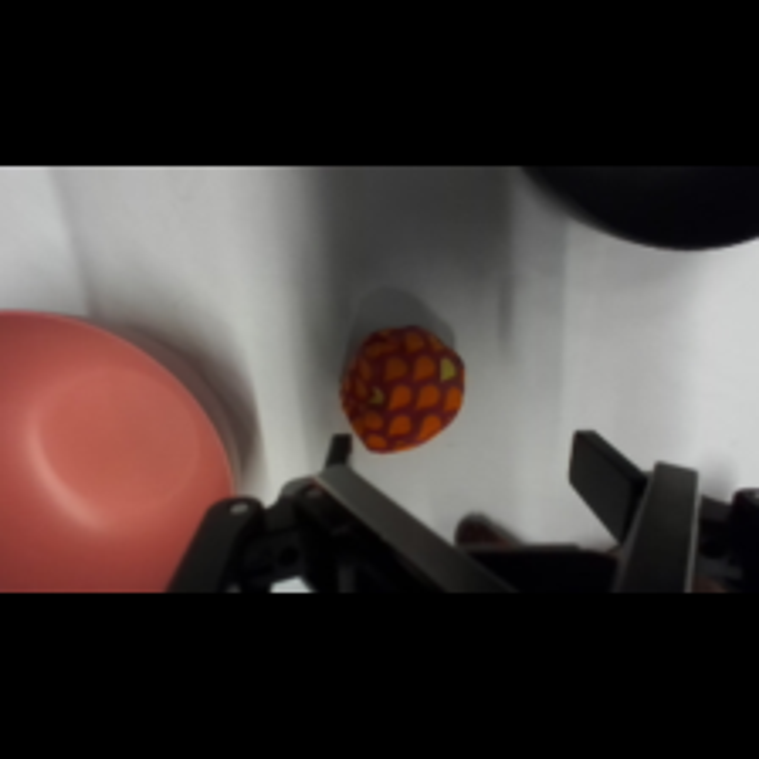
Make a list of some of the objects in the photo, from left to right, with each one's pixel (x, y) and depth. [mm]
1. pink bowl: [110, 469], 253 mm
2. orange patterned ball: [404, 387], 200 mm
3. black bowl: [682, 208], 207 mm

